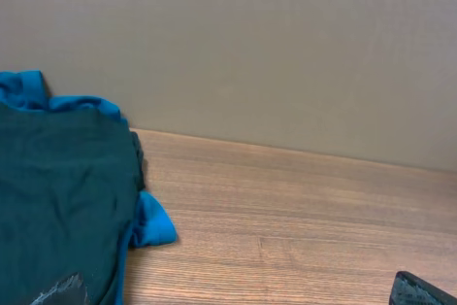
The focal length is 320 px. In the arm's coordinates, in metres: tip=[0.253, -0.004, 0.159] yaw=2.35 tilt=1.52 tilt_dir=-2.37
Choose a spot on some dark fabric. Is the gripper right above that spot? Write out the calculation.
Dark fabric: pixel (37, 183)
Going straight down, the gripper lands: below the image
Offset right in the image ≈ -0.197 m
Offset up in the image ≈ 0.219 m
Image right, in the arm's axes = (cos(yaw), sin(yaw)) = (cos(2.35), sin(2.35)) = (-0.703, 0.711)
Image up, in the arm's axes = (-sin(yaw), cos(yaw)) = (-0.711, -0.703)
Move = offset right · image right + offset up · image up = -0.197 · (-0.703, 0.711) + 0.219 · (-0.711, -0.703) = (-0.017, -0.294) m
New position = tip + move = (0.253, -0.004) + (-0.017, -0.294) = (0.236, -0.298) m
Length of the move = √((-0.017)² + (-0.294)²) = 0.294 m
Lined up (within 0.02 m)? 0.294 ≥ 0.02, so no
